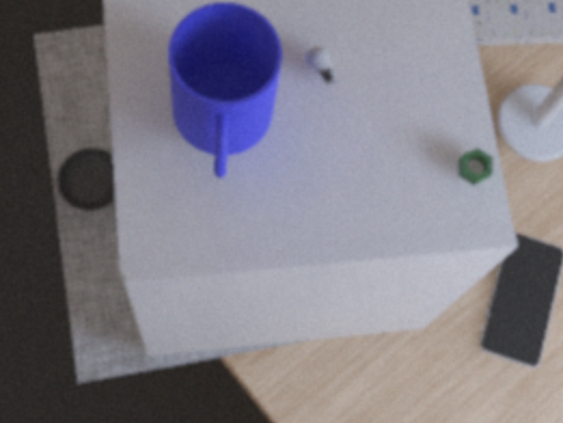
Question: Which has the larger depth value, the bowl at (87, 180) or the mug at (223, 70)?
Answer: bowl

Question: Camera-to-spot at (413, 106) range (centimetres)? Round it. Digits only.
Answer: 86

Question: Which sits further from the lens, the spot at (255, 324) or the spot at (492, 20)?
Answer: spot at (492, 20)

